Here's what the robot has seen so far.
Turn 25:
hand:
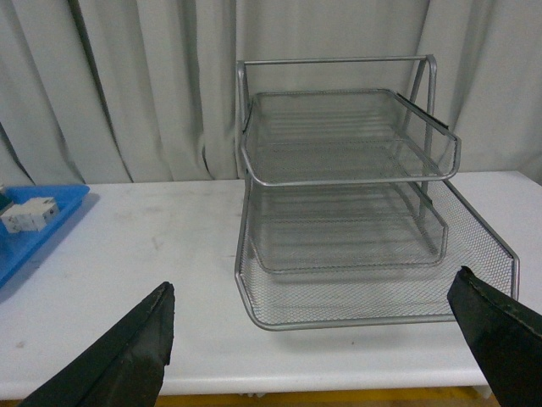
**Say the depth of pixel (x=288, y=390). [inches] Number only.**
13.8

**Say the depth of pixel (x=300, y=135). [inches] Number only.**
26.5

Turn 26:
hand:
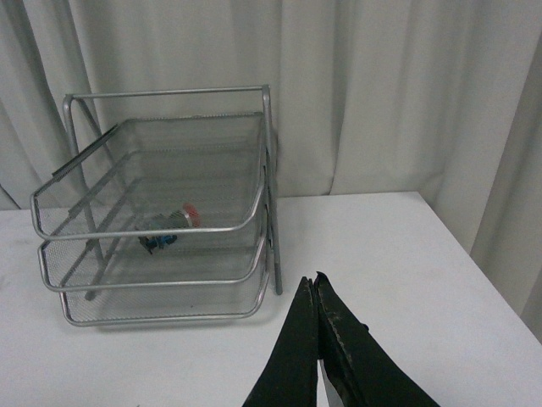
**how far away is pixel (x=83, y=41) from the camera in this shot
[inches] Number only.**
19.9

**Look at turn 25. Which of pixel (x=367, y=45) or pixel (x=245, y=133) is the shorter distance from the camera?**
pixel (x=245, y=133)

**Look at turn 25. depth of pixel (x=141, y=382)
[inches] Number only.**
3.1

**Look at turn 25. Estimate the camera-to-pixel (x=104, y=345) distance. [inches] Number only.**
2.9

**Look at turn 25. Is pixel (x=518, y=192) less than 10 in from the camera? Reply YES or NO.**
NO

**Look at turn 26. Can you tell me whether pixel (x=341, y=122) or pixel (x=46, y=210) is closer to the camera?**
pixel (x=46, y=210)

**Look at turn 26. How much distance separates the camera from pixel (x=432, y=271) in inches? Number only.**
20.1

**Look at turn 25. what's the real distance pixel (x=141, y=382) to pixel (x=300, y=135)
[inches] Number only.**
24.7

